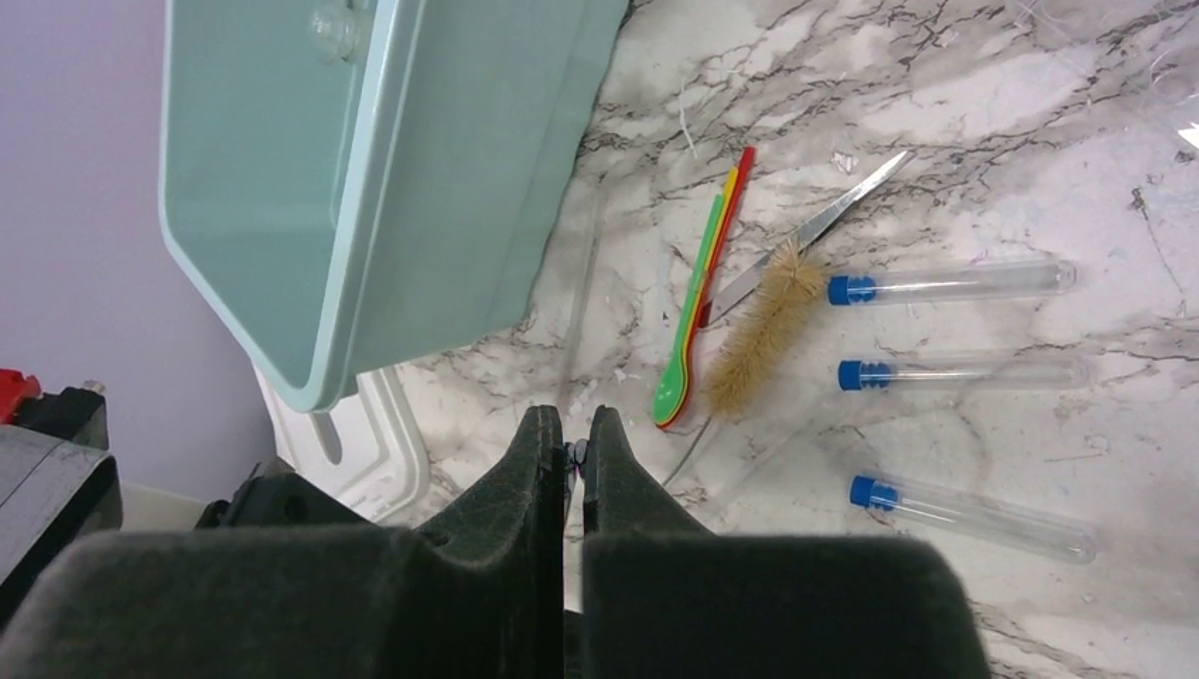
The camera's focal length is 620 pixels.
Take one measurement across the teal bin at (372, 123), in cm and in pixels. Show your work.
Actual size ~ 24.2 cm
Edges: (160, 205), (557, 205)
Size in pixels = 557 - 160 = 397 px
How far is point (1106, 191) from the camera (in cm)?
20.6
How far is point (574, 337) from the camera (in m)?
0.367
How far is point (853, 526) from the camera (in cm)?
27.6
